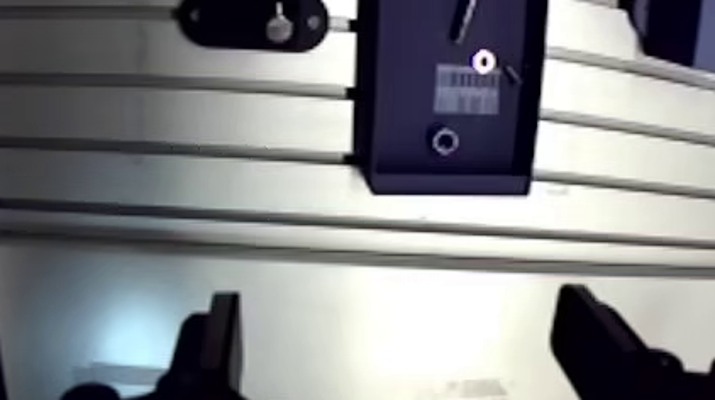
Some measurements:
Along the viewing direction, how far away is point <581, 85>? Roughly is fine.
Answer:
The depth is 50 cm.
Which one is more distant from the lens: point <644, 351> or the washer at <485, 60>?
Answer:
The washer at <485, 60> is further.
